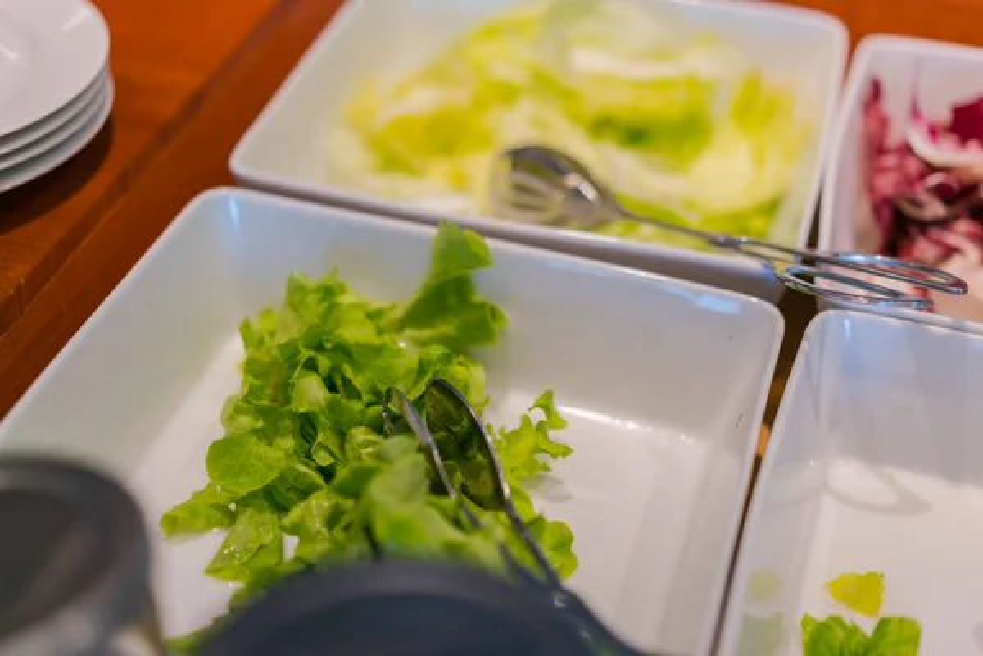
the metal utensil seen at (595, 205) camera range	569 mm
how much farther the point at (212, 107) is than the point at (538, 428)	91 mm
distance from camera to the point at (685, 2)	640 mm
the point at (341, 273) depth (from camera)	530 mm
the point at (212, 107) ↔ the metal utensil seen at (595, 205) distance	157 mm
